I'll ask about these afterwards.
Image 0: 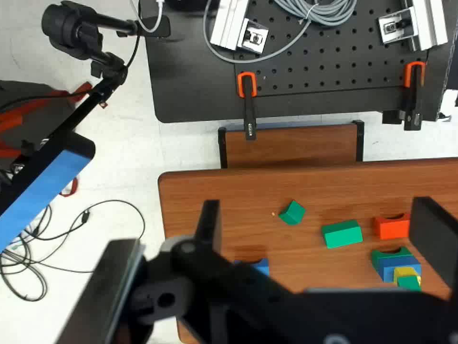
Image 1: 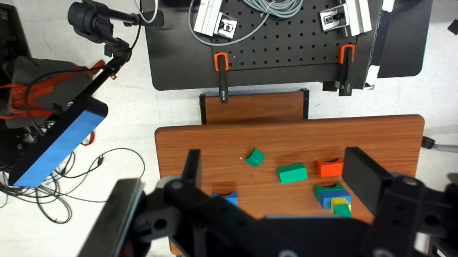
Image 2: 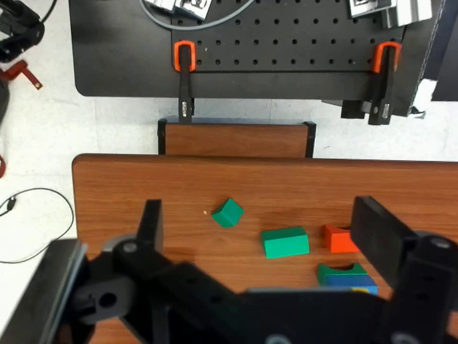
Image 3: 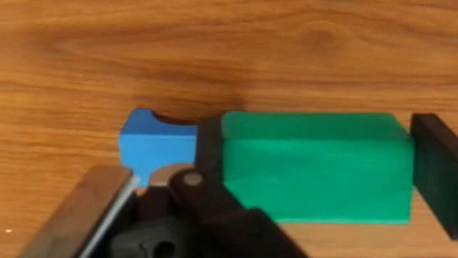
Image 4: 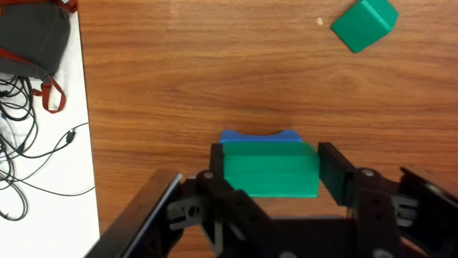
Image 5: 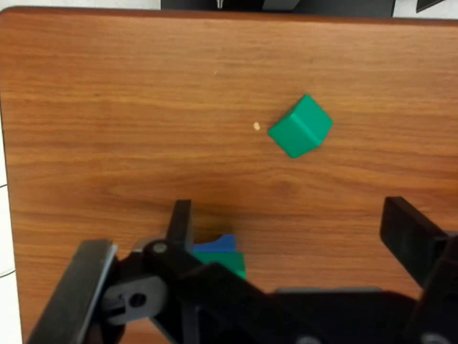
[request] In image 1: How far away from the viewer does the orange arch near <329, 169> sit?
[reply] ~0.59 m
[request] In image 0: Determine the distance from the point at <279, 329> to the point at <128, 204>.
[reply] ~1.52 m
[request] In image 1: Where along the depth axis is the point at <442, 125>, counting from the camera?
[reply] ~1.38 m
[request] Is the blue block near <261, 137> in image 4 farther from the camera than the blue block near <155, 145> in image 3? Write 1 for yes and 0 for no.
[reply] 0
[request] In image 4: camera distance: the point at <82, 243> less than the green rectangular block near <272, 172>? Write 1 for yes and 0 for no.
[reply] 0
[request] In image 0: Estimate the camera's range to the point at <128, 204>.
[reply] ~1.53 m
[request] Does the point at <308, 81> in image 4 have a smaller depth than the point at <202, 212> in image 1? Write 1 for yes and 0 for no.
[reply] 0
